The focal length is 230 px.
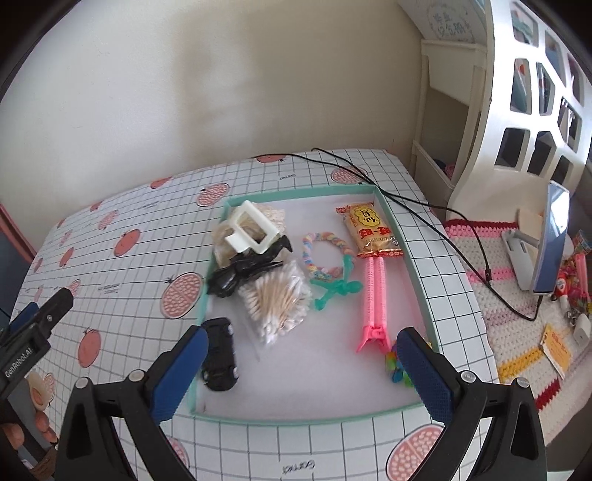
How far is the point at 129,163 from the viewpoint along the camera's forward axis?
49.2 cm

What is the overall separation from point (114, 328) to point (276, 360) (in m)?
0.254

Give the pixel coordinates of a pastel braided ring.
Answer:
(322, 252)

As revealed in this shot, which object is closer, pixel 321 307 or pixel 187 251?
pixel 321 307

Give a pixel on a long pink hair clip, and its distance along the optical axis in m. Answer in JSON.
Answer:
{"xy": [374, 300], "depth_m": 0.217}

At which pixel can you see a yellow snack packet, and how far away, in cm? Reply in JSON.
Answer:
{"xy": [370, 231], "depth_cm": 25.9}

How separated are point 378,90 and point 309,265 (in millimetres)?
452

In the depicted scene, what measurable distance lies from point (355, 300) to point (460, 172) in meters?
0.311

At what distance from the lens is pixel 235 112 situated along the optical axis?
43.8 cm

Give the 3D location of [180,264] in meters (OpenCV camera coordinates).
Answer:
(-0.175, 0.005, 0.301)

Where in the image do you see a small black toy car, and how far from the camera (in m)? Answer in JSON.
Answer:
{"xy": [219, 353], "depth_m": 0.194}

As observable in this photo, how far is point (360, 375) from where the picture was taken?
0.193 metres

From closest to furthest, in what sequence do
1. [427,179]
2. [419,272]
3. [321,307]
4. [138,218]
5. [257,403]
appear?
[257,403] → [321,307] → [419,272] → [138,218] → [427,179]

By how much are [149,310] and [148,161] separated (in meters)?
0.488

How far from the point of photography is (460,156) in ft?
0.971

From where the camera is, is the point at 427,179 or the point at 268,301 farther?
the point at 427,179

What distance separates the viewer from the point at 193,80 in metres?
0.353

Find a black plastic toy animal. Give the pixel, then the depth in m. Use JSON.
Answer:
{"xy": [244, 272], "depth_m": 0.238}

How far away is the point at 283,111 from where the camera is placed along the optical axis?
446mm

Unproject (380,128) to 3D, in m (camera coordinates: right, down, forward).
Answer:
(0.199, -0.327, 0.470)

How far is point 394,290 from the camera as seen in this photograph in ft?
0.799

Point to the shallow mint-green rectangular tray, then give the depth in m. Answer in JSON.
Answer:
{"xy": [404, 296], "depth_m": 0.237}

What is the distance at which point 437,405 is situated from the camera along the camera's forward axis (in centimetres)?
5.9
